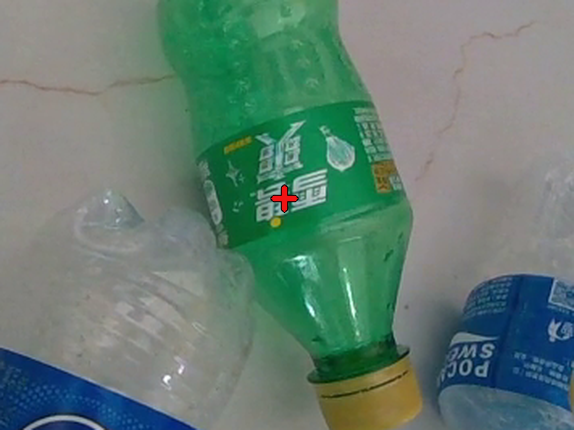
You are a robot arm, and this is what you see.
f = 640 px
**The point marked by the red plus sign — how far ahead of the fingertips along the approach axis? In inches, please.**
Projected onto the approach axis, the distance from the fingertips to the point marked by the red plus sign comes to 3.2 in.

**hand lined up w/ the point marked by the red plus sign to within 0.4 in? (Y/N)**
N

